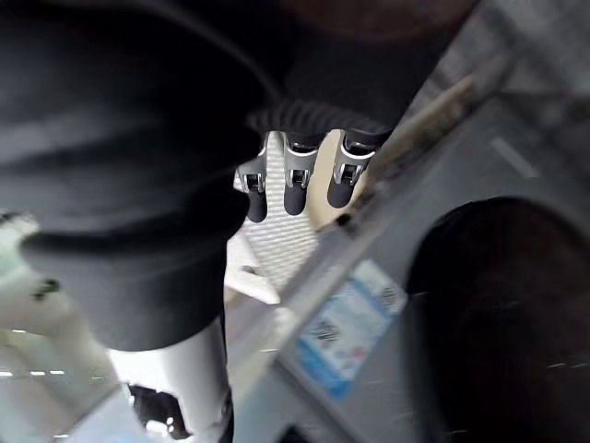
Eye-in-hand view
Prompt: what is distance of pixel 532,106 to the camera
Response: 49.2 cm

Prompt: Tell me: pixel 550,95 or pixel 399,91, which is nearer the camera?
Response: pixel 399,91

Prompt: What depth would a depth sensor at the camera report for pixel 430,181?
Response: 37.6 cm

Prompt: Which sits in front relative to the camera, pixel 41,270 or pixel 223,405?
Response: pixel 41,270

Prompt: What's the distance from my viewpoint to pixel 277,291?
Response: 39.0 cm

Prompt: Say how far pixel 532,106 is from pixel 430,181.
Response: 31.4 cm

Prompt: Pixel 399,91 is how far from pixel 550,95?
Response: 60.6 cm

